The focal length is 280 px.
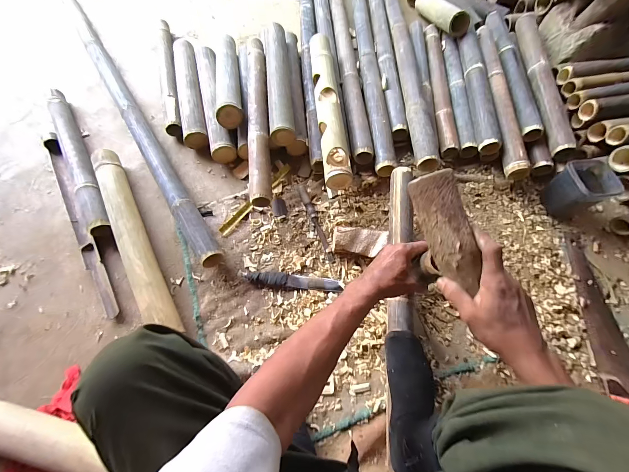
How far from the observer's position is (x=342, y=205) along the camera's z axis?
2.620 feet

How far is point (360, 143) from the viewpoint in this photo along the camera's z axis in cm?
79.7

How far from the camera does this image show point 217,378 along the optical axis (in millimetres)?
359

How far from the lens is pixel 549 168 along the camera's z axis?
80.7 cm

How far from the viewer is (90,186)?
76.3cm

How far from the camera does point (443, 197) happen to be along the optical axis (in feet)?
1.272

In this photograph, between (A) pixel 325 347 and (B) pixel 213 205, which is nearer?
(A) pixel 325 347

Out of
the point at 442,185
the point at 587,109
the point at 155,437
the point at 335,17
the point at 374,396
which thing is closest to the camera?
the point at 155,437

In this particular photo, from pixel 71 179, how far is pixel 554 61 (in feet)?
5.395

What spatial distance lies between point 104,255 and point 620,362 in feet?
4.116

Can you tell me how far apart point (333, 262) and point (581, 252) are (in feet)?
2.163

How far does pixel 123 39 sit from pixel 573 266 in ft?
5.832

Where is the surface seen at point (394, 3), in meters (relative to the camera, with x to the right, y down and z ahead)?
(0.331, -0.958, 1.135)

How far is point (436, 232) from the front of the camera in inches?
15.56

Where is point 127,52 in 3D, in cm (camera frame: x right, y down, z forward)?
(-76.1, -74.7, 112.1)

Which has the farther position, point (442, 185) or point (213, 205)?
point (213, 205)

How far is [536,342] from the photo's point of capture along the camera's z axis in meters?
0.329

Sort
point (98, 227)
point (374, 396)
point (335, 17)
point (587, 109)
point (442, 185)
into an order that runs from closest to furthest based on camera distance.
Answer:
point (442, 185), point (374, 396), point (98, 227), point (587, 109), point (335, 17)

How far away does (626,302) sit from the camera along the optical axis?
26.59 inches

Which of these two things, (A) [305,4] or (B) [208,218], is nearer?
(B) [208,218]

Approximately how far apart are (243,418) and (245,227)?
1.847 ft

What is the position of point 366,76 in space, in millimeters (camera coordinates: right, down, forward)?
(179, -547, 941)

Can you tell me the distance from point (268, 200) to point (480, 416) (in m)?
0.587
